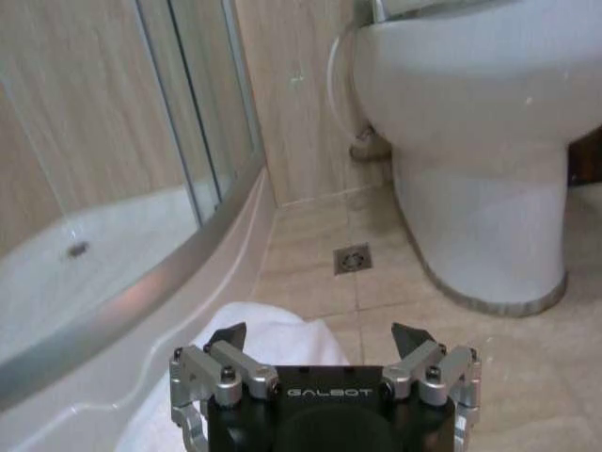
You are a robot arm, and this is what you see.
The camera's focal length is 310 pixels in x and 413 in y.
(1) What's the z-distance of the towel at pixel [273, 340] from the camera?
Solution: It's about 44.5 centimetres away.
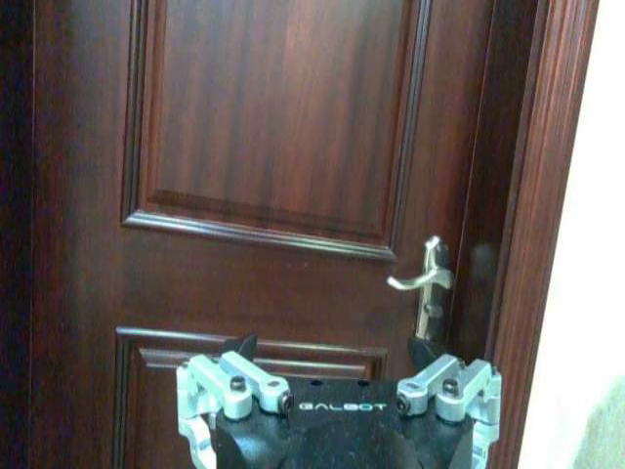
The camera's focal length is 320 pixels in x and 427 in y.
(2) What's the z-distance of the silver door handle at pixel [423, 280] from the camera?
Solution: It's about 52.8 centimetres away.
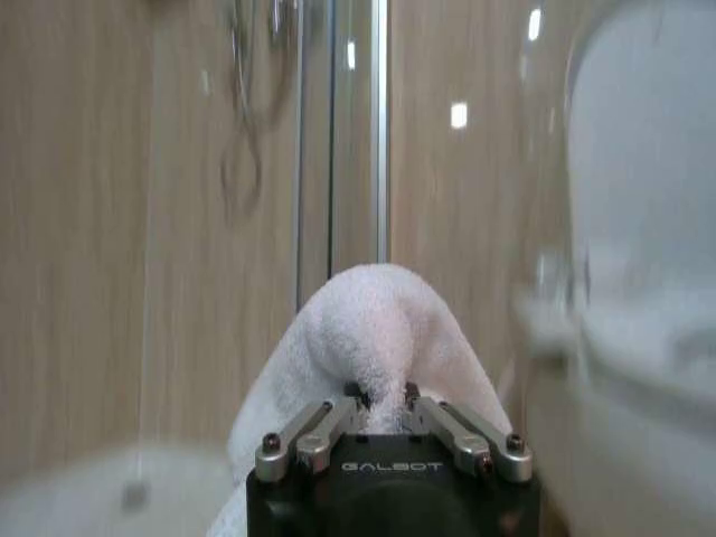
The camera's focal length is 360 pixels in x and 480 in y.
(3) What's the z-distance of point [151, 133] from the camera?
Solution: It's about 127.3 centimetres away.
